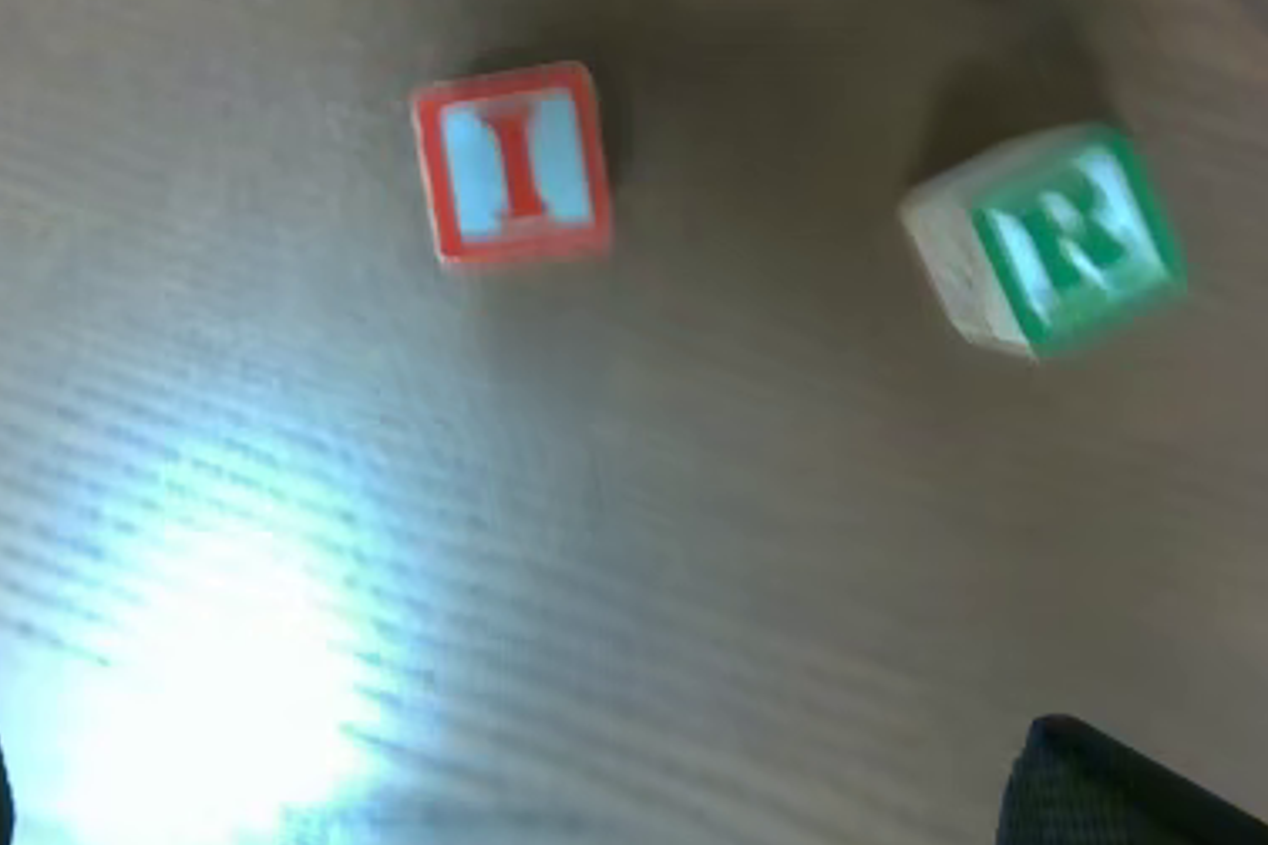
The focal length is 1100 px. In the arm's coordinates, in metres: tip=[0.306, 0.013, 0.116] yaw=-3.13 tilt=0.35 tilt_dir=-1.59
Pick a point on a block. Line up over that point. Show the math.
Block: pixel (506, 126)
Where the gripper would land: (486, 488)
Offset right in the picture ~ 0.003 m
Offset up in the picture ~ 0.067 m
Picture right, in the arm's axes = (cos(yaw), sin(yaw)) = (cos(-3.13), sin(-3.13)) = (-1.000, -0.012)
Picture up, in the arm's axes = (-sin(yaw), cos(yaw)) = (0.012, -1.000)
Move = offset right * picture right + offset up * picture up = 0.003 * (-1.000, -0.012) + 0.067 * (0.012, -1.000) = (-0.002, -0.067) m
Goal = tip + move = (0.306, 0.013) + (-0.002, -0.067) = (0.304, -0.054) m
Distance to move = sqrt((-0.002)**2 + (-0.067)**2) = 0.067 m
Lined up before moving (within 0.02 m)? 0.067 >= 0.02, so no
